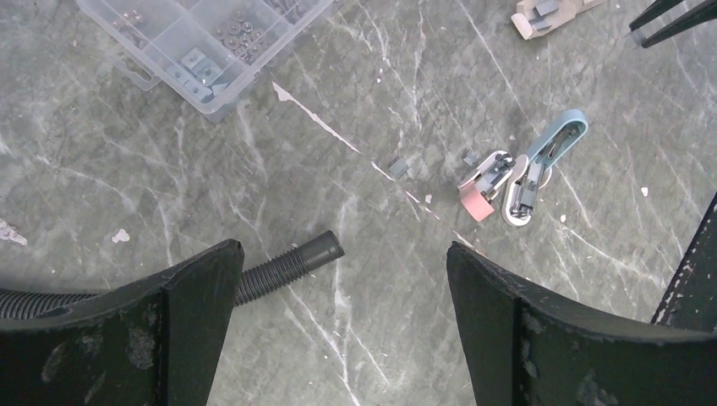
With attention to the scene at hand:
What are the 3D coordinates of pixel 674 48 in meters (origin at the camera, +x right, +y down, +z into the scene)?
(0.371, -0.183, 0.423)

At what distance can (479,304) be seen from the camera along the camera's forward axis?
0.11 meters

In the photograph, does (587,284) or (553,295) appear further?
(587,284)

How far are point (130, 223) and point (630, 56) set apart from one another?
538mm

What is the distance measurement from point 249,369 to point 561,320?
0.27 m

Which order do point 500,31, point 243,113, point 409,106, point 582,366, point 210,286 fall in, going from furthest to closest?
point 500,31 > point 409,106 > point 243,113 > point 210,286 > point 582,366

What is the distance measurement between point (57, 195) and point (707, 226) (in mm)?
625

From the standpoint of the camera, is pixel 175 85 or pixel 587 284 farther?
pixel 587 284

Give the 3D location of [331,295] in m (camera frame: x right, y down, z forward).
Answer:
(-0.023, 0.077, 0.310)

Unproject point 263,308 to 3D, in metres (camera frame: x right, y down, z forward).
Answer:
(-0.077, 0.085, 0.299)

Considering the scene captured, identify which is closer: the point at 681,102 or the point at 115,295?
the point at 115,295

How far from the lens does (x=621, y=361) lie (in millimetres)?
51

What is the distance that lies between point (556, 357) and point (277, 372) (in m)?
0.27

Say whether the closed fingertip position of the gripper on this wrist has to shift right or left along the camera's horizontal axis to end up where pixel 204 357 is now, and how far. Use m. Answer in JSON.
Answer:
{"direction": "left", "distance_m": 0.042}

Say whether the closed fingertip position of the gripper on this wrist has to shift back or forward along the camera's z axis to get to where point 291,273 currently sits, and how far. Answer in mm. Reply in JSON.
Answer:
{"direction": "forward", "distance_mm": 137}

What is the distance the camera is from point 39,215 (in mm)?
279

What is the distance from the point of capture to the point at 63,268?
27.7 cm

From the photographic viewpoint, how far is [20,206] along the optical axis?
27.8 centimetres

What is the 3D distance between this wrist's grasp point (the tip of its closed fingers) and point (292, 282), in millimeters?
171

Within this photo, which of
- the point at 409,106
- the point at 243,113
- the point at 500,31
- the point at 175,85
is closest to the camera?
the point at 175,85

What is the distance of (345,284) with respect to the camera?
31.4 centimetres

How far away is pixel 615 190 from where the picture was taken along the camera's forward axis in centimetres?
37.8

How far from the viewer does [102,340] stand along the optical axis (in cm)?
6.9

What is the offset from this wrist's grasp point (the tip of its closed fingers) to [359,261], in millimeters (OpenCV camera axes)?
(8, 32, 170)

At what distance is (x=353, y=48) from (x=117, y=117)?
216 mm

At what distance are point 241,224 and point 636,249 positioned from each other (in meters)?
0.39

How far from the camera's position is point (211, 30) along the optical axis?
11.36 inches
